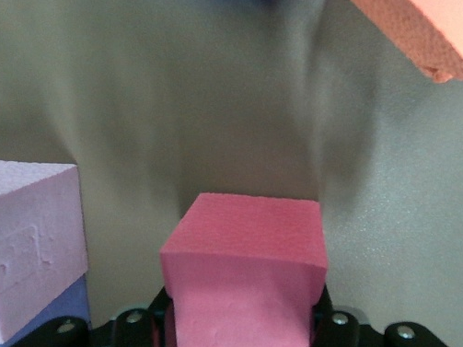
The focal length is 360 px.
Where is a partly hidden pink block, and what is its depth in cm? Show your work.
Pixel: (244, 259)
Edges: (166, 287), (322, 287)
Apparent span = 322 - 166 = 156 px
True span ≈ 5.5 cm
Depth = focal length × true span / apparent span = 360 × 5.5 / 156 = 12.7 cm
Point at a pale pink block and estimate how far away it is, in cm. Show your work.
Pixel: (29, 243)
Edges: (30, 164), (30, 319)
Apparent span = 319 - 164 = 155 px
True span ≈ 7.4 cm
Depth = focal length × true span / apparent span = 360 × 7.4 / 155 = 17.2 cm
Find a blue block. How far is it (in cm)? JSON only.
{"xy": [70, 303], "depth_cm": 19.1}
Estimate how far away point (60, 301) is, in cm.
18.3
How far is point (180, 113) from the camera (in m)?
0.17
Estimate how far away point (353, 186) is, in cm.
17.4
